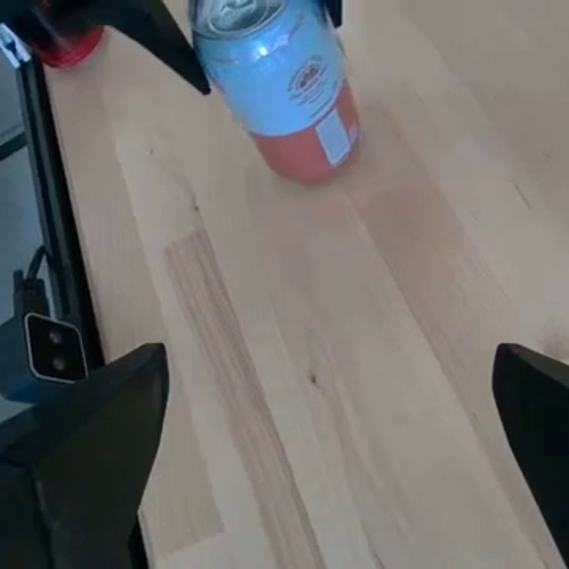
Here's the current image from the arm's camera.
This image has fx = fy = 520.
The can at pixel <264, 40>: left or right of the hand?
Left.
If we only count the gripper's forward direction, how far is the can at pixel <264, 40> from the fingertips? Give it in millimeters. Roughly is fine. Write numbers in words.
One hundred fifty-three millimetres.
